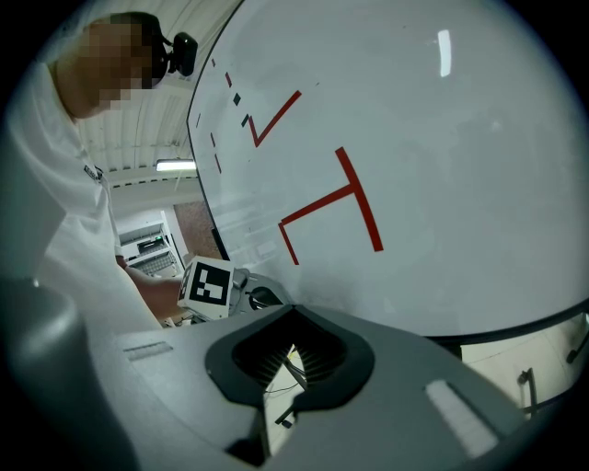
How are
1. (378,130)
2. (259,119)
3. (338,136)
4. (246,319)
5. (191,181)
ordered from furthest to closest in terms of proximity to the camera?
(191,181) > (259,119) > (338,136) > (378,130) > (246,319)

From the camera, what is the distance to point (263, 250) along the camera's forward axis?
0.307m

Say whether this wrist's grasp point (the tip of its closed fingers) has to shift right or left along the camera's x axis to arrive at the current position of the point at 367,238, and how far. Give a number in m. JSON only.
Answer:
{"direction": "right", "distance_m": 0.089}

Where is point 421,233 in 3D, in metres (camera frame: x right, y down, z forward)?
(0.123, -0.002, 0.108)

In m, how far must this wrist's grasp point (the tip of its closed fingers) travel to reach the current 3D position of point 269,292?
0.164

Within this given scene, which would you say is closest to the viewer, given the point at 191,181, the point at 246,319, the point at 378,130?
the point at 246,319

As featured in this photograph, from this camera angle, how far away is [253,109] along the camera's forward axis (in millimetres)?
191

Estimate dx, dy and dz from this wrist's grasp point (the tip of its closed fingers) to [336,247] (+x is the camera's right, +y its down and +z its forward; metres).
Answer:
(0.061, -0.037, 0.074)

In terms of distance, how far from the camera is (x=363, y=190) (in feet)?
0.444

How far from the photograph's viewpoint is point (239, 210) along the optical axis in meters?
0.322

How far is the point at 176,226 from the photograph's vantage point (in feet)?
15.548

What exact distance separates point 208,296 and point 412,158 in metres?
0.272

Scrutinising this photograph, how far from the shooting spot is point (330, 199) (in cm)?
16.3

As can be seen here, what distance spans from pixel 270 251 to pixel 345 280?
0.166m

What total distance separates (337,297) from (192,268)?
215mm

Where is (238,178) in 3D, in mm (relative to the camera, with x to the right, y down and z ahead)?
(-127, -129, 283)

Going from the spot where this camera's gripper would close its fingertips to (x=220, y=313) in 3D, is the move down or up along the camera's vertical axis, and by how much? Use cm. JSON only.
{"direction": "down", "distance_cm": 5.1}

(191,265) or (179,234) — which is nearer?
(191,265)

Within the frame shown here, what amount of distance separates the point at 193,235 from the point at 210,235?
110.5 cm

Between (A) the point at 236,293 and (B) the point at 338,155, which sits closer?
(B) the point at 338,155

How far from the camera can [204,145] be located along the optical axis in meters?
0.368

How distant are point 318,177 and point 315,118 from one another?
0.241 feet

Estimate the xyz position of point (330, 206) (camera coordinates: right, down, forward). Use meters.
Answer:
(0.043, -0.036, 0.167)

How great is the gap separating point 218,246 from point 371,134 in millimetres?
567

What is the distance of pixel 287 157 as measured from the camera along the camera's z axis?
0.183m

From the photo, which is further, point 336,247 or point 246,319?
point 336,247

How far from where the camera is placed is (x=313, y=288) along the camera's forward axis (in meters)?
0.238
